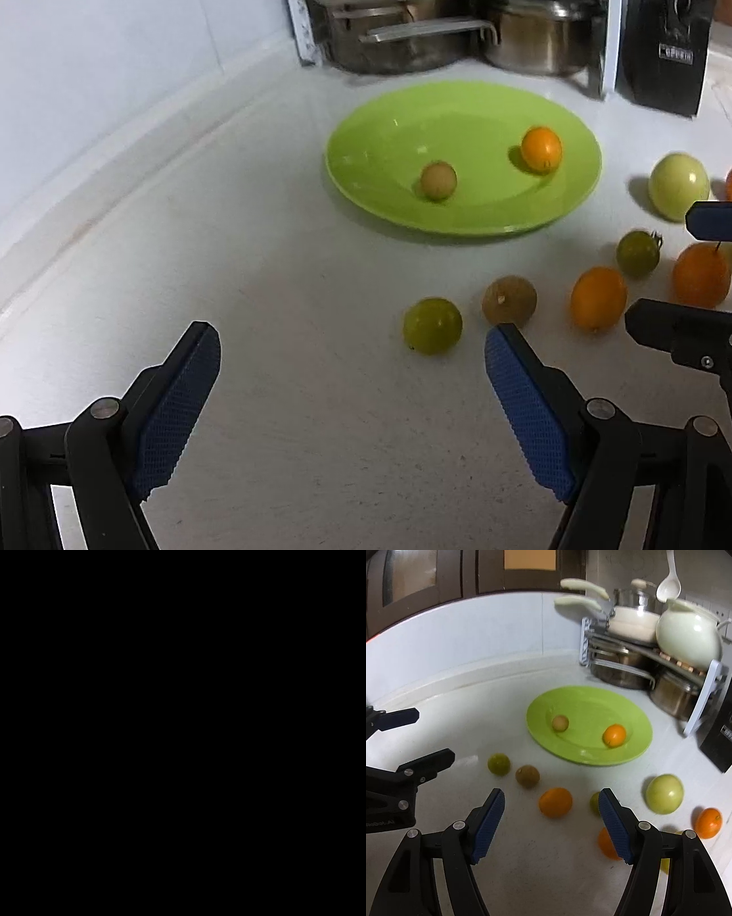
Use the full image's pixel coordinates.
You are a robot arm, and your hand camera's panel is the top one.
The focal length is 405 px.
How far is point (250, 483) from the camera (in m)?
0.157
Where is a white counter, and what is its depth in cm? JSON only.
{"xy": [292, 432], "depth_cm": 17.6}
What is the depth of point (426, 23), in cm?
41.3
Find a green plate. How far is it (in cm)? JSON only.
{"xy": [377, 129], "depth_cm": 35.9}
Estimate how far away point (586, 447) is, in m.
0.060
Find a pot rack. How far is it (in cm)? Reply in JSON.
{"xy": [610, 23], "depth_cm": 30.3}
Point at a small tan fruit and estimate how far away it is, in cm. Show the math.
Location: (437, 180)
Edge pixels: (432, 164), (444, 201)
Size in pixels = sqrt((444 - 432)^2 + (201 - 164)^2) = 39 px
Actual size: about 2.7 cm
Distance = focal length * actual size / size in pixels = 405 * 2.7 / 39 = 28.0 cm
